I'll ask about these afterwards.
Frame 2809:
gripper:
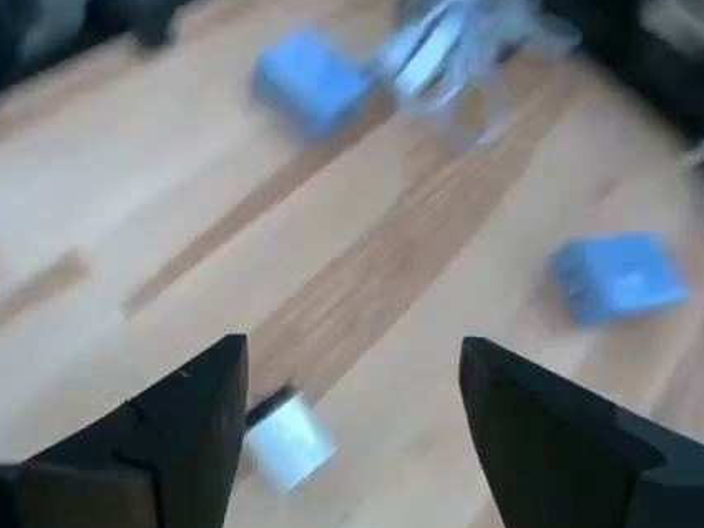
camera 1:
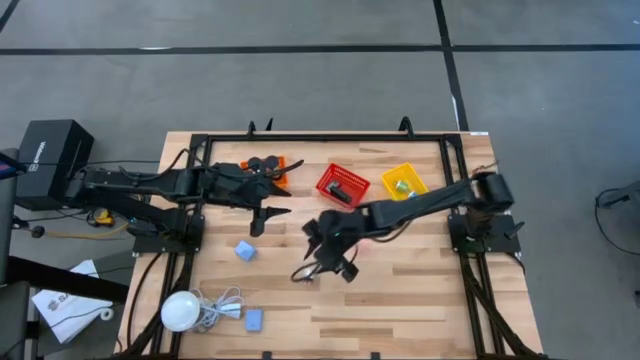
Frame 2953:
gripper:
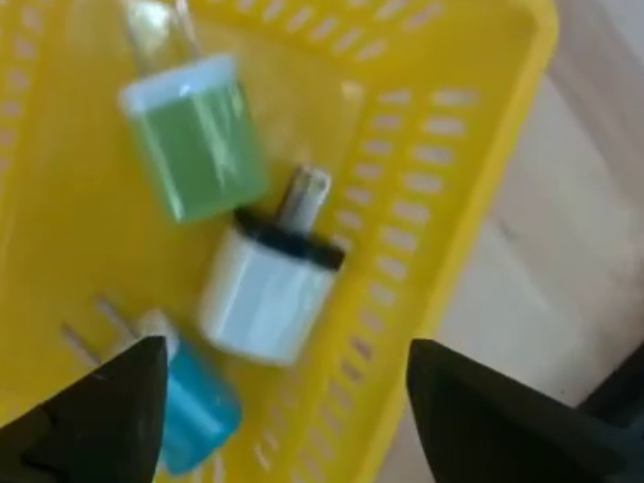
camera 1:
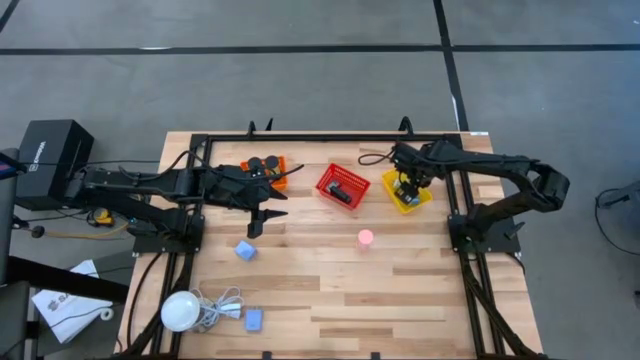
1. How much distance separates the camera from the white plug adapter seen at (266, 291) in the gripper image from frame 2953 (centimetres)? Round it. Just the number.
14
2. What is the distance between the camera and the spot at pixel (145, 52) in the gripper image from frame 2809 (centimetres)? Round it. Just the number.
32
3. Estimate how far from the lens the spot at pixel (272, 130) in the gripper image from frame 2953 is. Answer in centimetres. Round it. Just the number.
16
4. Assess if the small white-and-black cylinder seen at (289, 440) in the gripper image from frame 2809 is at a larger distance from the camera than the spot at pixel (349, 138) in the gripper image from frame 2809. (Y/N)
N
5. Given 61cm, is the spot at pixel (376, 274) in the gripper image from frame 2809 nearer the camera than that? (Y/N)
Y
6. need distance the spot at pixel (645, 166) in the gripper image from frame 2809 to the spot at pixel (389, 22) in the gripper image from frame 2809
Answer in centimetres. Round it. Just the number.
21
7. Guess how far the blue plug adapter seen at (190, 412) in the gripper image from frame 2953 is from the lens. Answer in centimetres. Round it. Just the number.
14
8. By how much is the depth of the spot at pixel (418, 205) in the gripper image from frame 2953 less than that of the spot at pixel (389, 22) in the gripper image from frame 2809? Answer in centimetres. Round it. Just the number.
26
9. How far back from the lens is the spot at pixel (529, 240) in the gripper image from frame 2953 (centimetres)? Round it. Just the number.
20
